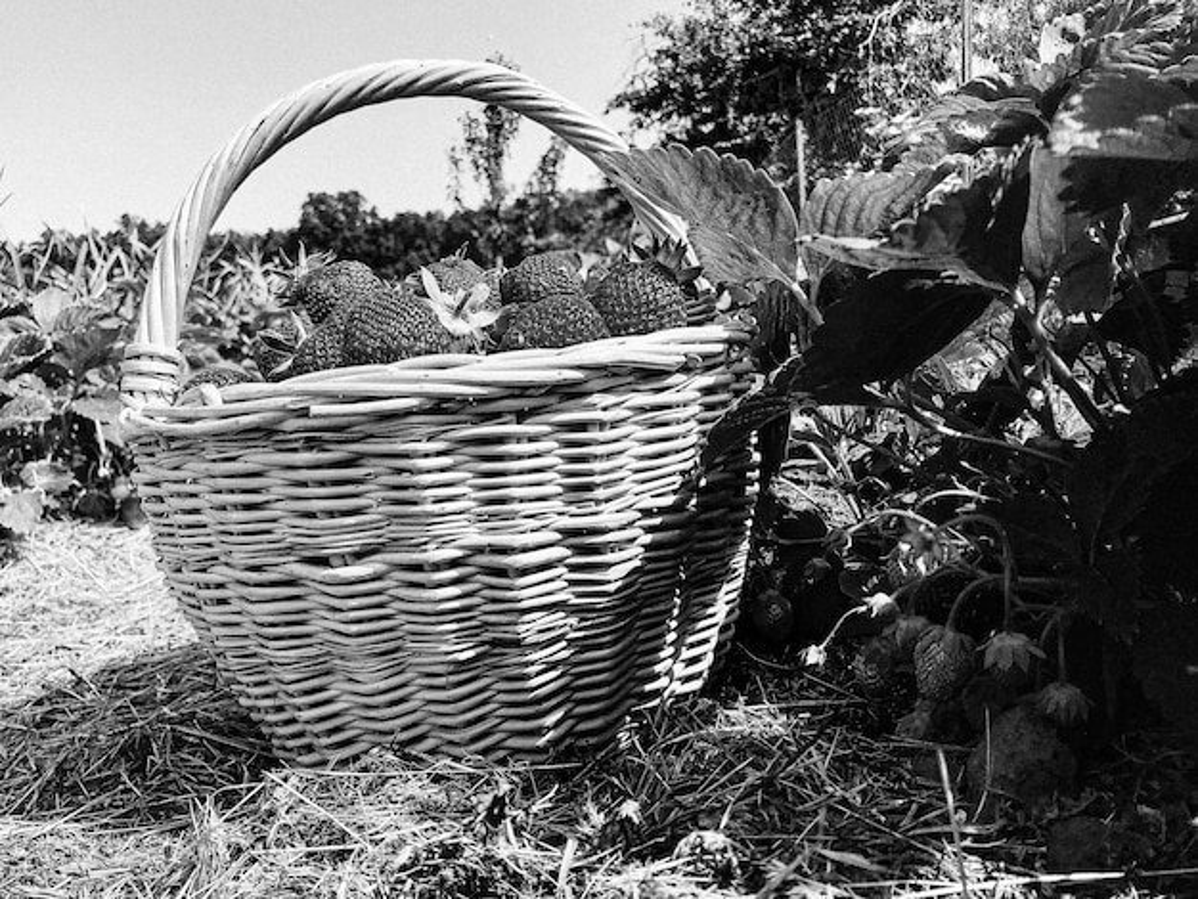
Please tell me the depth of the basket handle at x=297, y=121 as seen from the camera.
27.9 in

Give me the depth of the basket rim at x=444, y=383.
23.7 in

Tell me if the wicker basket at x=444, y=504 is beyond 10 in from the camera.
yep

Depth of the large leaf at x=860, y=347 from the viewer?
23.1 in

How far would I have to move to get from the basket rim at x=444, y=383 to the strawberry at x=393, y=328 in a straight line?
2.8 in

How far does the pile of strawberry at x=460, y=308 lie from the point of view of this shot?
28.9 in

